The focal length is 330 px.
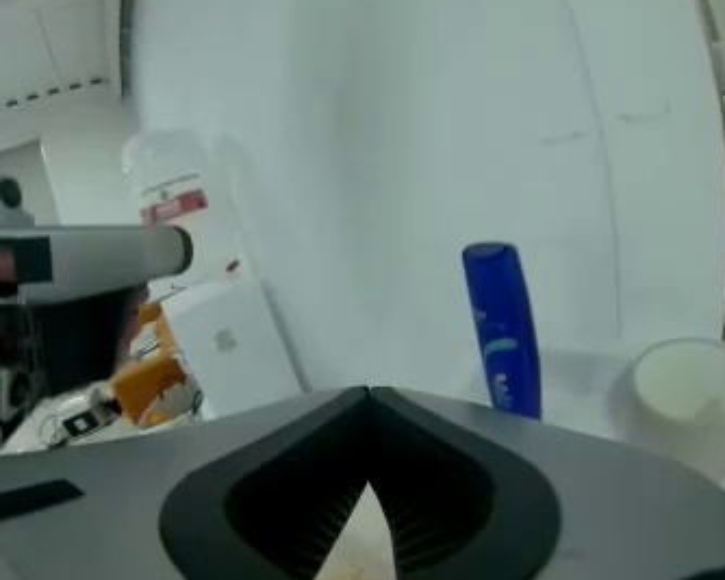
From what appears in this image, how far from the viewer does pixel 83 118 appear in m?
2.56

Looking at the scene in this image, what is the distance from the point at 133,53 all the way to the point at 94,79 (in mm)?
1154

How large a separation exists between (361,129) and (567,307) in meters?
0.34

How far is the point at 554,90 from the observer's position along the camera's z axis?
21.6 cm

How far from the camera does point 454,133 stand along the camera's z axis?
314 millimetres

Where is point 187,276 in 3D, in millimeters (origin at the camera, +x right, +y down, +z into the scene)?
(-523, -25, 930)

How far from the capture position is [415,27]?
0.913 feet

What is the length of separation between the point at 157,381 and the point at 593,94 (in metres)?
1.71

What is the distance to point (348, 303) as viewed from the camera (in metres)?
0.66

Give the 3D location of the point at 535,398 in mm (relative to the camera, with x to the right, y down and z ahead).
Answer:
(146, 98, 264)

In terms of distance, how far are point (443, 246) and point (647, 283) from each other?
0.762 ft

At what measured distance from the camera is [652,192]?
197mm

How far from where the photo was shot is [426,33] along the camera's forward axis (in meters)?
0.27

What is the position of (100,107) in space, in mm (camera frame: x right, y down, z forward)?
(-2861, -1799, 2631)

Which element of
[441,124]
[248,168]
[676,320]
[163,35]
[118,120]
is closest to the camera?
[676,320]

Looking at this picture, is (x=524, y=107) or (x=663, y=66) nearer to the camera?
(x=663, y=66)

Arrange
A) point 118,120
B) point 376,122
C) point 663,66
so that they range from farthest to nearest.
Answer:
point 118,120 → point 376,122 → point 663,66

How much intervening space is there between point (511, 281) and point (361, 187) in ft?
1.02

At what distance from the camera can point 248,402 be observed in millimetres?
981

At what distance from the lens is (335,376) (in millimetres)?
891

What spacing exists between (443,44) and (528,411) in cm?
36.4

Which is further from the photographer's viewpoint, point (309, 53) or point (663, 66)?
point (309, 53)

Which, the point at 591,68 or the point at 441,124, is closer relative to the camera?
the point at 591,68
